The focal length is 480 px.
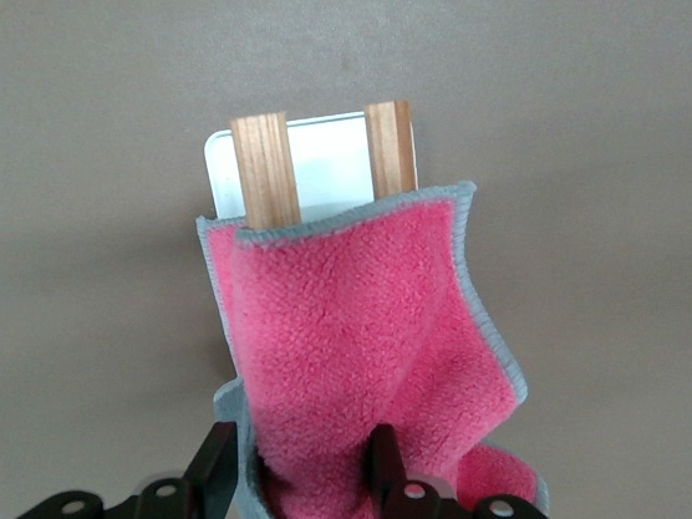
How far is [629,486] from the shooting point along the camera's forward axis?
1.082ft

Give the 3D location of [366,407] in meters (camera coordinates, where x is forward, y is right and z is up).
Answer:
(0.140, 0.006, -0.043)

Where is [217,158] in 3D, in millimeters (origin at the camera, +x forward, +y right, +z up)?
(240, -65, 50)

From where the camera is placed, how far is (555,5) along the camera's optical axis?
248 mm

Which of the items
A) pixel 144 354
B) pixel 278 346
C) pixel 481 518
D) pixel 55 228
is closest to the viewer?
pixel 481 518

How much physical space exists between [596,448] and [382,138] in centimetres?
27.9

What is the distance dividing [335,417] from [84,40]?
0.211 metres

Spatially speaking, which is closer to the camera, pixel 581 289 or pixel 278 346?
pixel 278 346

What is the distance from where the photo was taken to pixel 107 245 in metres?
0.248

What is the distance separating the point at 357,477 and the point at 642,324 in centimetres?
24.0

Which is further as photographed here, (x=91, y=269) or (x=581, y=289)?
(x=581, y=289)

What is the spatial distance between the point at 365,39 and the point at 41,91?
15.9 cm

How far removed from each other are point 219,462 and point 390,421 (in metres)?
0.052

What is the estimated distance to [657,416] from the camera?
318 millimetres

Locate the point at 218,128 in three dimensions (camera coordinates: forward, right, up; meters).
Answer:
(0.242, -0.064, 0.066)

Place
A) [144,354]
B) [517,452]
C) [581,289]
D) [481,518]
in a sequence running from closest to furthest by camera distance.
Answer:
[481,518] < [144,354] < [581,289] < [517,452]

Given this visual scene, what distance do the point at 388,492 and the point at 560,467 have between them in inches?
9.96

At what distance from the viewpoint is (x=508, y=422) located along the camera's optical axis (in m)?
0.305

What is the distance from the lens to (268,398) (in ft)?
0.448

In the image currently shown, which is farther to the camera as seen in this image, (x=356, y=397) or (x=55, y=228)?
(x=55, y=228)

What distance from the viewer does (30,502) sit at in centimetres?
27.8

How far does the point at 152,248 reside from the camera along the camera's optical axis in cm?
25.2

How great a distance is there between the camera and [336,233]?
0.127 metres
